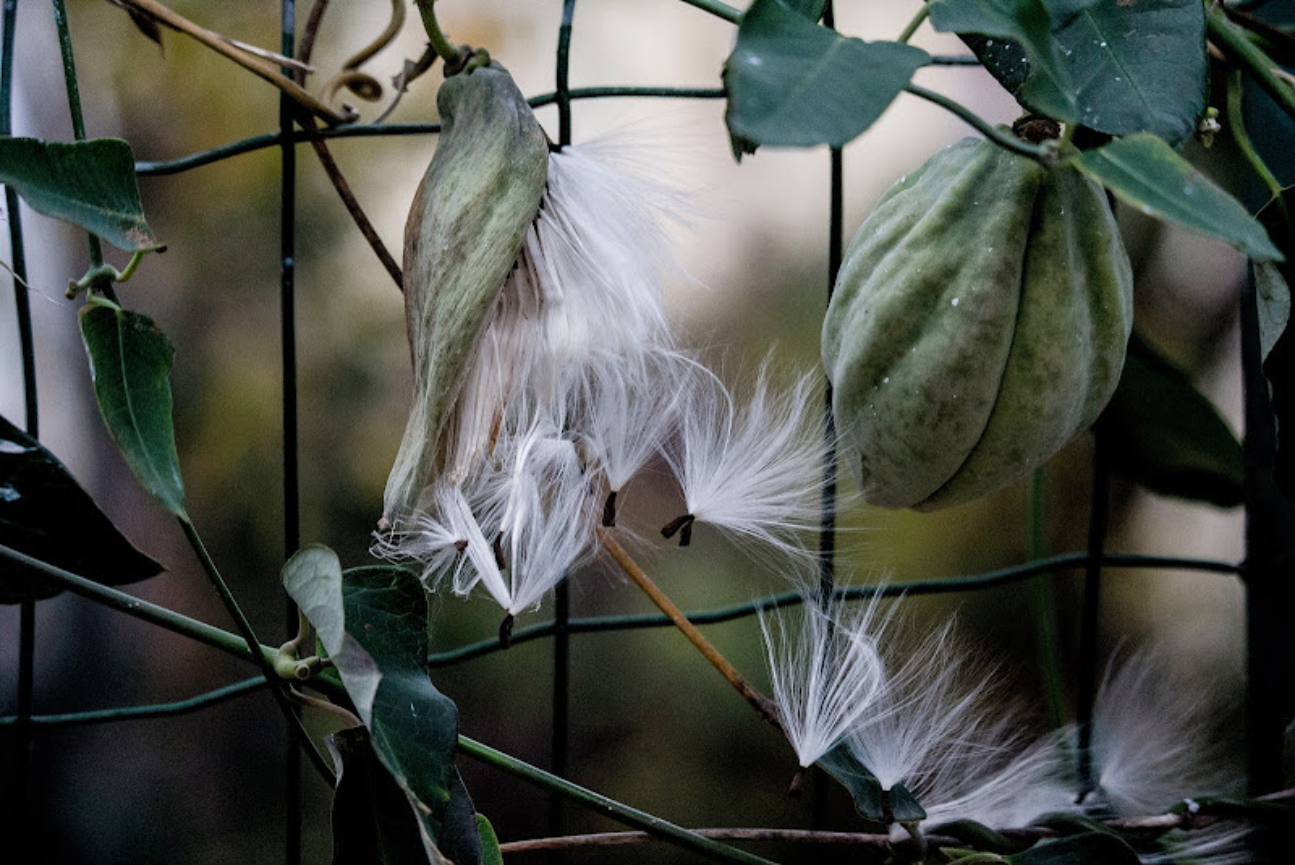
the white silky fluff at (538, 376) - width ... 1.8 in
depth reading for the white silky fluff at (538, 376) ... 14.9 in
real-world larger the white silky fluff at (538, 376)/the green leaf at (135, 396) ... The white silky fluff
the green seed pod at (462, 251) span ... 3.8 in
